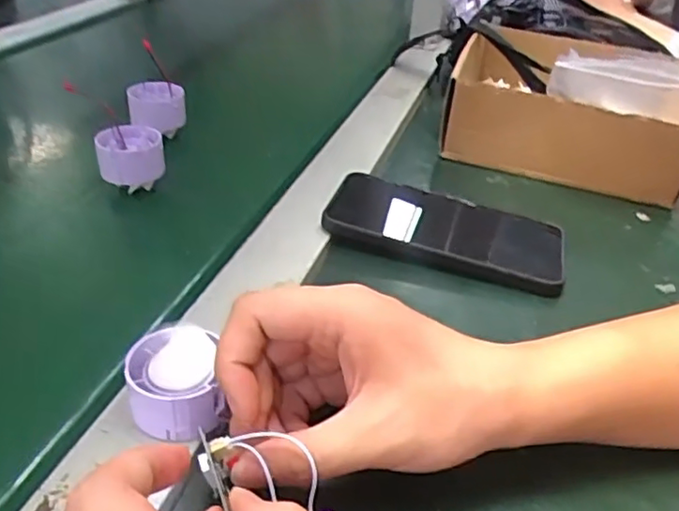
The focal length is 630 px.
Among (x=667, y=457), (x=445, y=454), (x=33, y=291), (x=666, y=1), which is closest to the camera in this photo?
(x=445, y=454)

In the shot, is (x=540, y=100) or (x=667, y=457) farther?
(x=540, y=100)

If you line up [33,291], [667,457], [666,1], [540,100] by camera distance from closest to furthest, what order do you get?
[667,457] → [540,100] → [666,1] → [33,291]

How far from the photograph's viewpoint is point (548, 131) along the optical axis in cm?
51.3

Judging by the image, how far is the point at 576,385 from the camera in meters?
0.266

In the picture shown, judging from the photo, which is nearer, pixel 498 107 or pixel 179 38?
pixel 498 107

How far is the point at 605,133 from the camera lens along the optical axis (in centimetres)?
50.3

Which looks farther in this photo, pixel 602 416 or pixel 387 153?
pixel 387 153

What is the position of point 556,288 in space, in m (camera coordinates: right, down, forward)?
(0.138, 0.021, 0.401)

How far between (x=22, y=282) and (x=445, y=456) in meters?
1.170

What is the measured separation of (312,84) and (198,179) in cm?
36.9

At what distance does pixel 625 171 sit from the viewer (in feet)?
1.682

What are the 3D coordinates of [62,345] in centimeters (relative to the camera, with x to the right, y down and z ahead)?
(-58.8, 19.0, 133.6)

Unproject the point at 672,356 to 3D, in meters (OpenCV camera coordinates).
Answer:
(0.150, 0.045, 0.283)

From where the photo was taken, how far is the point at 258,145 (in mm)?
1612

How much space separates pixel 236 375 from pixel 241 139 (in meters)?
1.360

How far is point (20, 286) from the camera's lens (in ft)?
4.015

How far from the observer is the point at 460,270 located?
16.13 inches

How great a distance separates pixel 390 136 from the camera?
57.6 cm

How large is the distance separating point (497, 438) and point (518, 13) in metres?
0.555

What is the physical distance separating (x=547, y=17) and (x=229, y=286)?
528 mm

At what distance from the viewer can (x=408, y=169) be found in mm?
527
